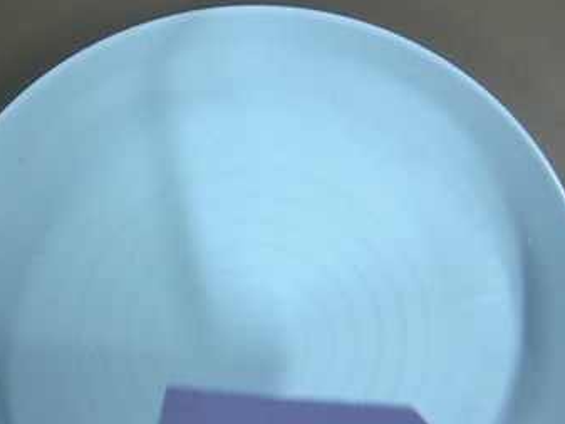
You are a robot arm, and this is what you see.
The direct distance between the pale blue plate near (248, 198) and pixel (428, 208) works out to 5.2 cm.
The depth at the pale blue plate near (248, 198) is 22.7 cm.
Along the camera's viewing axis, pixel (428, 208) is 23.0 cm out.
In camera coordinates, pixel (215, 198) has a depth of 22.7 cm.
The vector from pixel (212, 79) to pixel (443, 121) has a length of 6.6 cm.
